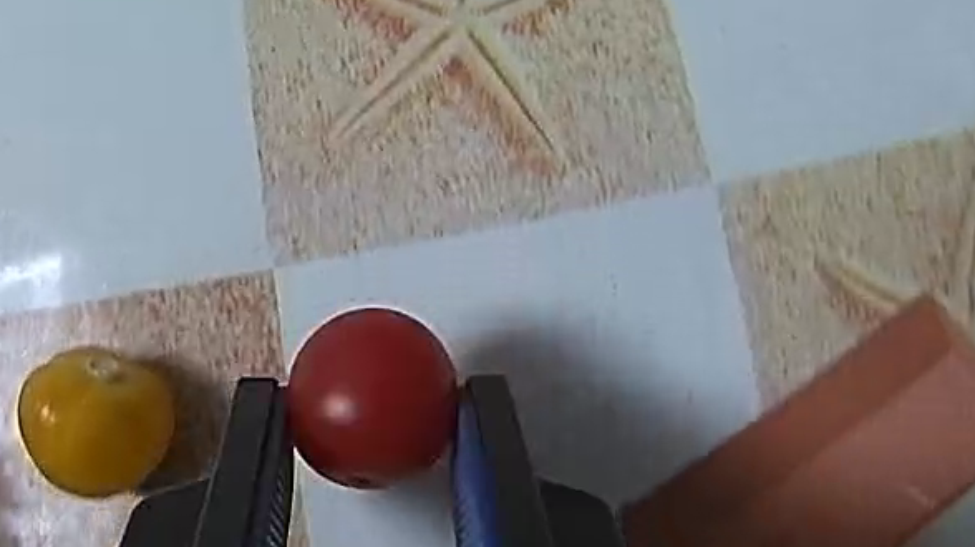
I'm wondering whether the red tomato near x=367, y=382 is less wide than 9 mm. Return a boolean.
False
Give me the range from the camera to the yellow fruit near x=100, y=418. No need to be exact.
Approx. 132 mm.
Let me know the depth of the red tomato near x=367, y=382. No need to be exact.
Approx. 115 mm.
